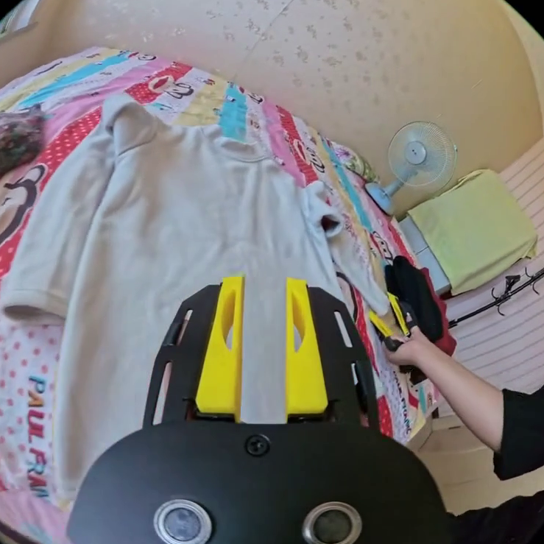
Q: ok so pixel x=158, y=215 and pixel x=355, y=170, which one is further away from the camera in this shot
A: Pixel x=355, y=170.
Q: Determine whether pixel x=348, y=112 is positioned farther from the camera than pixel x=193, y=388. Yes or no?
A: Yes.
Q: Between pixel x=341, y=105 and pixel x=415, y=276, which is nearer the lens?
A: Pixel x=415, y=276.
Q: How far is pixel x=90, y=383 from where the picture was taken?
A: 14.7 cm.
